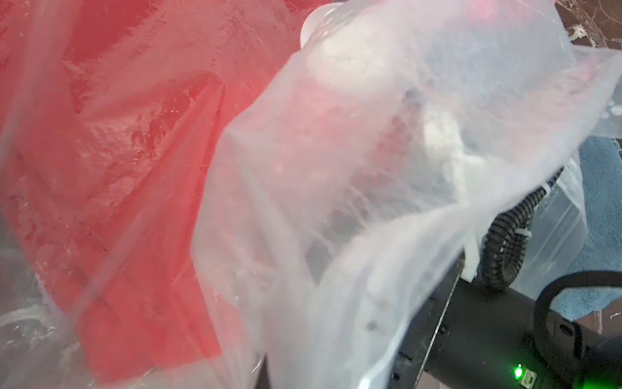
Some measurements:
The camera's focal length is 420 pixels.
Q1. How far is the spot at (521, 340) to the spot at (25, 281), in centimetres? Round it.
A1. 27 cm

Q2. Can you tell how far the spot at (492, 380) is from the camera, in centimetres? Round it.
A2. 21 cm

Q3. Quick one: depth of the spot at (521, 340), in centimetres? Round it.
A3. 20 cm

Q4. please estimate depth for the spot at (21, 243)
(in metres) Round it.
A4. 0.25 m

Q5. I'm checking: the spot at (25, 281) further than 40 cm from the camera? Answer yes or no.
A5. no

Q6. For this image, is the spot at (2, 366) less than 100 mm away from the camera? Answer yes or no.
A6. no

